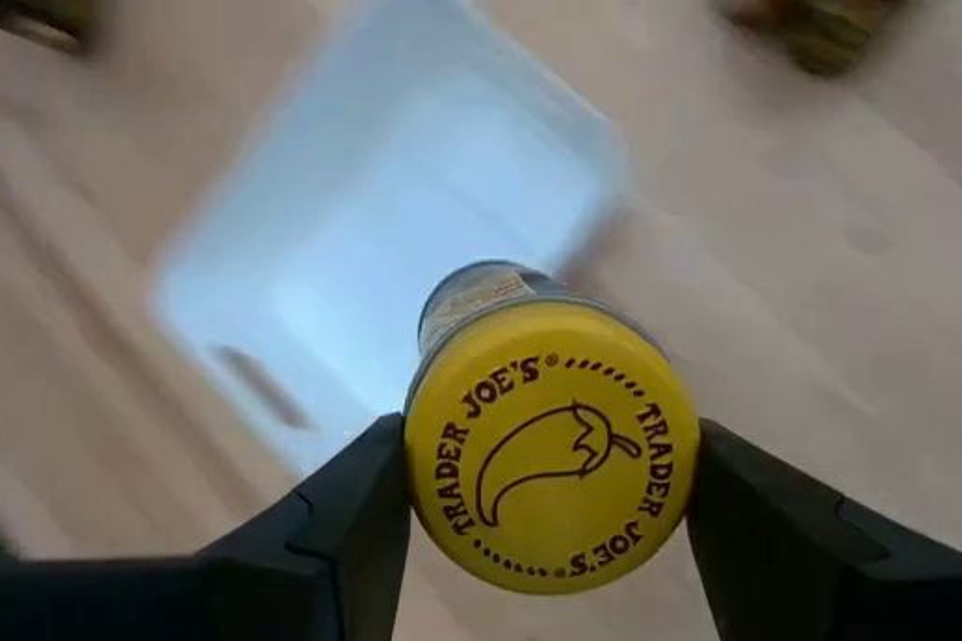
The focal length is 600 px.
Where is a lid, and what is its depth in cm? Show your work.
Pixel: (552, 420)
Opposite edges: (524, 592), (574, 303)
Apparent size = √((574 - 524)² + (592 - 303)²) = 293 px
Actual size ≈ 4.7 cm
Distance from the camera = focal length × actual size / apparent size = 600 × 4.7 / 293 = 9.6 cm
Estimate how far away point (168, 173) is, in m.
0.379
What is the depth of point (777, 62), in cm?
28.1
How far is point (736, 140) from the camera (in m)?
0.288
